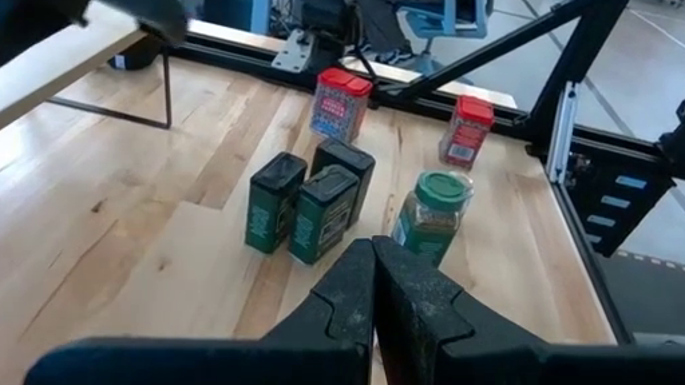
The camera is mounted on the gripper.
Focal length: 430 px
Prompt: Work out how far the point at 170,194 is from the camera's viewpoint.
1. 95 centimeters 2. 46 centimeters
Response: 2.

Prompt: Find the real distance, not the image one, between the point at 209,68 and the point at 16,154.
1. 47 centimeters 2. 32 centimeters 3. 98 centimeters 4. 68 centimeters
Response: 2.

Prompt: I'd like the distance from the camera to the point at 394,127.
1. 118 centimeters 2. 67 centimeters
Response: 2.

